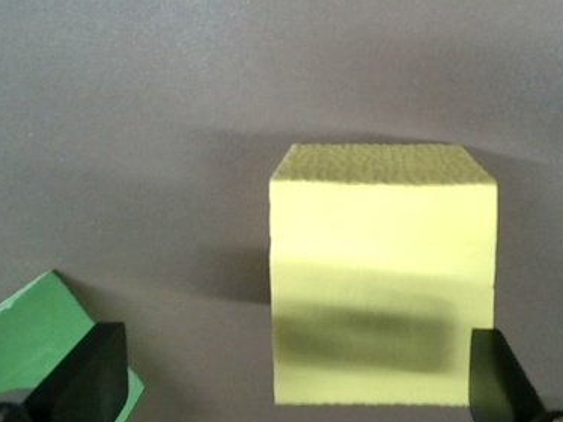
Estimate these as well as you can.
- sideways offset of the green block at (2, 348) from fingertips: Left by 0.096 m.
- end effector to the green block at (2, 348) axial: 0.019 m.
